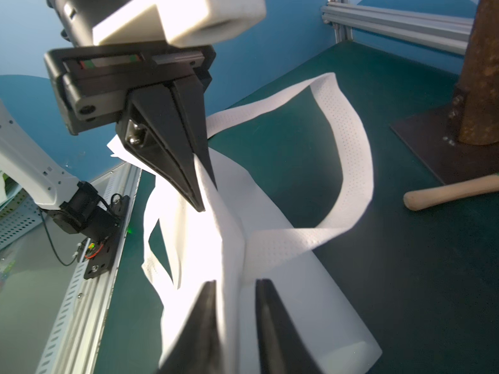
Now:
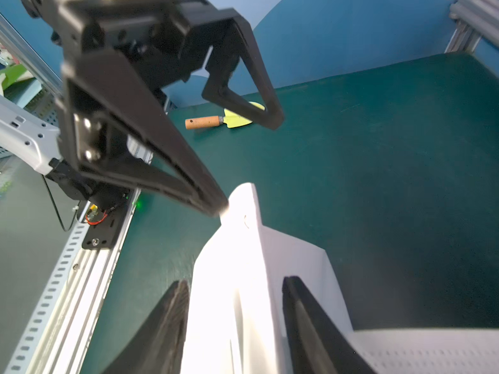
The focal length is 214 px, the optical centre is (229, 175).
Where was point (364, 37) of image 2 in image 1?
[273, 54]
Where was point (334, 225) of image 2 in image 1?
[279, 175]
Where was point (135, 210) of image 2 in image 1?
[127, 233]
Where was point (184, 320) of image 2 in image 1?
moved
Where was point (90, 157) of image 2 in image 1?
moved
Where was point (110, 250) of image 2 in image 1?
[109, 271]
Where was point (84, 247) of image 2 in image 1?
[86, 277]
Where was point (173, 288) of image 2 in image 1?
on the gripper
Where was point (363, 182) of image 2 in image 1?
[294, 140]
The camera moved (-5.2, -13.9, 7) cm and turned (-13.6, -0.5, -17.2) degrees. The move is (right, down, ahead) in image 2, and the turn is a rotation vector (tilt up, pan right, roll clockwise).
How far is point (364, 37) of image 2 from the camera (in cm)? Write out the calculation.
Match in image 1: (273, 54)
Lens distortion: small, but non-square pixels can throw off triangulation
Estimated depth ≈ 49.7 cm
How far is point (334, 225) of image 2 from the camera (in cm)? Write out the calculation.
Match in image 1: (279, 175)
Lens distortion: small
Without the rotation = (279, 175) rotated by (13.6, 0.5, 17.2) degrees = (287, 140)
Shift in y = 140 - 225 = -85 px
Pixels from centre = 140 - 175 = -35 px
Depth = (focal length × move down - pixels from centre × move ahead) / shift = (214 × (-13.9) - (-35) × 7) / (-85) = (-2974.6 - (-245)) / (-85) = -2729.6 / (-85) = 32.1 cm
